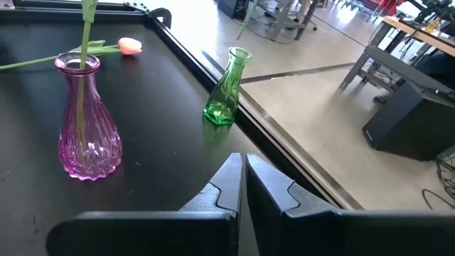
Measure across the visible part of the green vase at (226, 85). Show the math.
Physical span ≈ 13.3 cm
Opposite edges: (216, 124), (237, 48)
Span in pixels = √((237 - 216)² + (124 - 48)²) = 79 px
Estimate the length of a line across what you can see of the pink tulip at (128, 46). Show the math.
Physical span ≈ 4.3 cm
Opposite edges: (119, 46), (141, 46)
Span in pixels = 141 - 119 = 22 px
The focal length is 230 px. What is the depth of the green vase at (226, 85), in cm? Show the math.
Depth = focal length × physical span / span in pixels = 230 × 13.3 / 79 = 38.7 cm
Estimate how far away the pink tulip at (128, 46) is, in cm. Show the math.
Depth = focal length × physical span / span in pixels = 230 × 4.3 / 22 = 45.0 cm
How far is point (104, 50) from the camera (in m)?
0.458
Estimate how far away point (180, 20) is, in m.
2.815
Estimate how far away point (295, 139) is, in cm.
179.3
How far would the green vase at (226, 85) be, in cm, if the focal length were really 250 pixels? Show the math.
Depth = focal length × physical span / span in pixels = 250 × 13.3 / 79 = 42.1 cm
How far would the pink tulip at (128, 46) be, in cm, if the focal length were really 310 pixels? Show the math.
Depth = focal length × physical span / span in pixels = 310 × 4.3 / 22 = 60.6 cm
